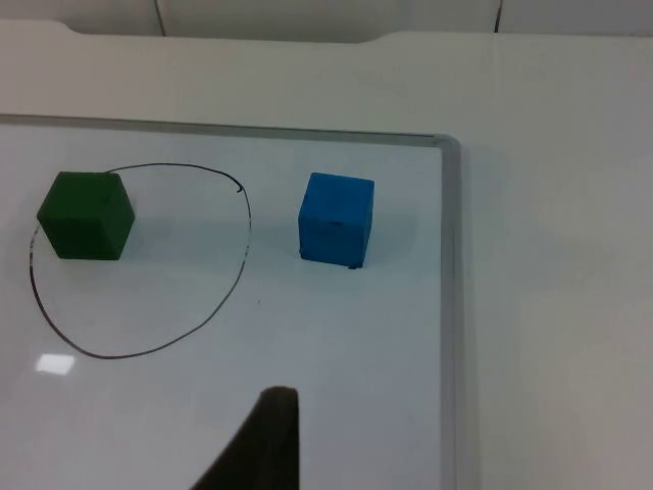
Measured across, the green cube comes to 0.076 meters.
The z-distance from the camera to the green cube is 0.455 meters.
